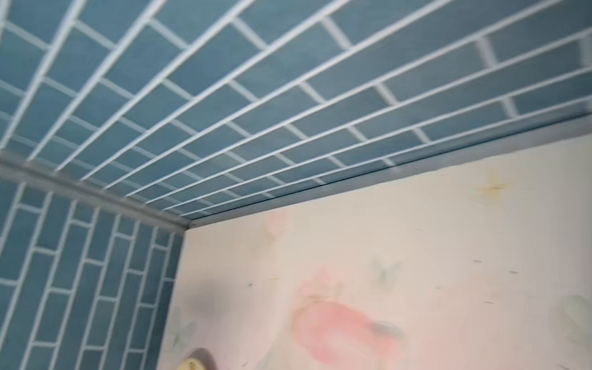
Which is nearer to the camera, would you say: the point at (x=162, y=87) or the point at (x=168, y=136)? point at (x=162, y=87)
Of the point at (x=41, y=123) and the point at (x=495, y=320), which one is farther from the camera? point at (x=41, y=123)
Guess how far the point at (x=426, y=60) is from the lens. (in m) 0.300
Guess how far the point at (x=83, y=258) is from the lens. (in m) 0.670
